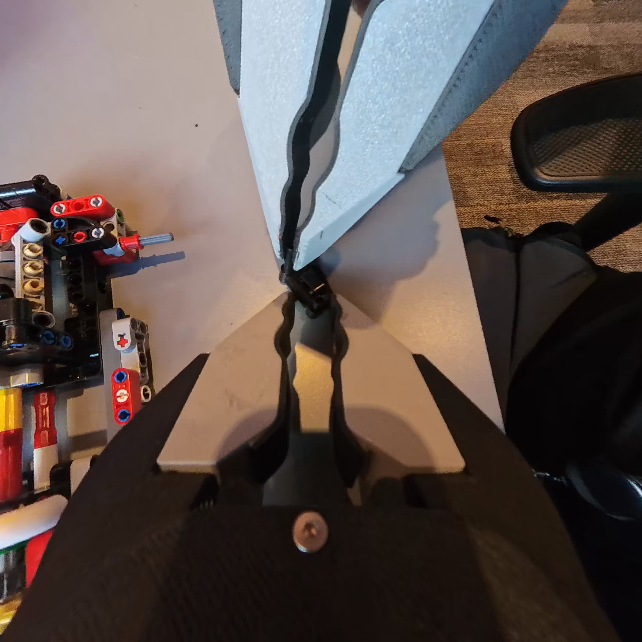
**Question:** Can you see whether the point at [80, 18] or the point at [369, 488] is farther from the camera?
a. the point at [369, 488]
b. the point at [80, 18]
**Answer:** b.

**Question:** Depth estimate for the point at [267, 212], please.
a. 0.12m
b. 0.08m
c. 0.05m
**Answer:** a.

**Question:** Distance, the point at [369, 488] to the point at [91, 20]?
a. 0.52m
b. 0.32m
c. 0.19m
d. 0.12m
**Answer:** b.

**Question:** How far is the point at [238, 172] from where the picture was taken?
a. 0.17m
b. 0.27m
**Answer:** a.

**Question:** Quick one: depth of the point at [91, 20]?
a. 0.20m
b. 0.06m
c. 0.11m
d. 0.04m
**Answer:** a.

